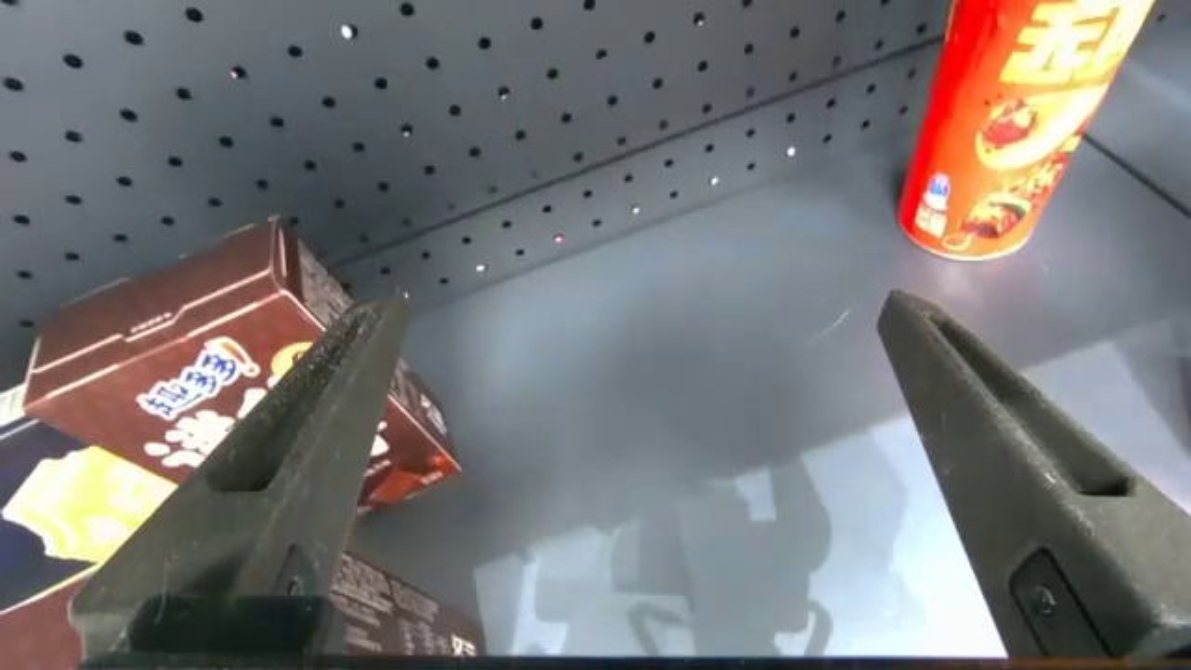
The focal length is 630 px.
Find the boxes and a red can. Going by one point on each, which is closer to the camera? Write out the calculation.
Boxes: at (205, 373), depth ~ 20.1 cm
Red can: at (992, 123), depth ~ 26.0 cm
Compare the depths: 20.1 < 26.0
Closer: boxes
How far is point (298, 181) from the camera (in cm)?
29.3
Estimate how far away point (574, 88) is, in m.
0.299
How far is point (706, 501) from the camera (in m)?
0.281
